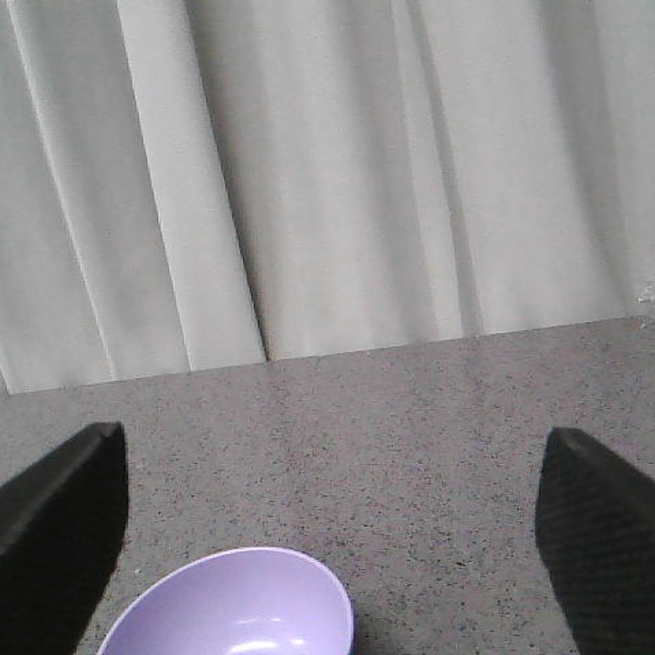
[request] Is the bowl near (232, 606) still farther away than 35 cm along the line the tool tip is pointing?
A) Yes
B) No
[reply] B) No
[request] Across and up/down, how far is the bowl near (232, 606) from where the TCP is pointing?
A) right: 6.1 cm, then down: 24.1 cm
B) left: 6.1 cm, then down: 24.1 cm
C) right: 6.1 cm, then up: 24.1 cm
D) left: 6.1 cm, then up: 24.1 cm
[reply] B) left: 6.1 cm, then down: 24.1 cm
